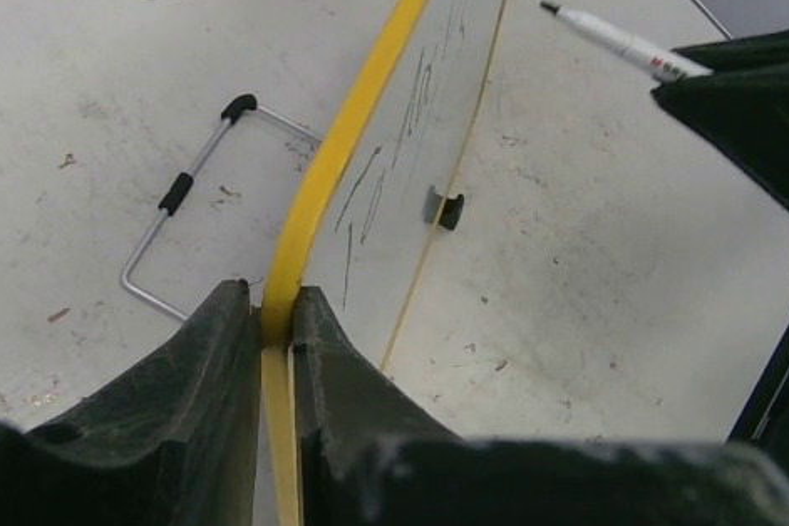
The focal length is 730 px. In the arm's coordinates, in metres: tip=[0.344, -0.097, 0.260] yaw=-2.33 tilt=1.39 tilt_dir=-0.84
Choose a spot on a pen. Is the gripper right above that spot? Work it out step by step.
Pen: at (620, 46)
Spot straight below the gripper: (272, 299)
Gap right in the picture ≈ 0.141 m
Gap up in the picture ≈ 0.129 m
Picture right, in the arm's axes = (cos(yaw), sin(yaw)) = (cos(-2.33), sin(-2.33)) = (-0.688, -0.725)
Picture up, in the arm's axes = (-sin(yaw), cos(yaw)) = (0.725, -0.688)
Move = gap right × picture right + gap up × picture up = 0.141 × (-0.688, -0.725) + 0.129 × (0.725, -0.688) = (-0.003, -0.191) m
Target = tip + move = (0.344, -0.097) + (-0.003, -0.191) = (0.341, -0.288) m
Length of the move = √((-0.003)² + (-0.191)²) = 0.191 m
Lined up (within 0.02 m)? 0.191 ≥ 0.02, so no
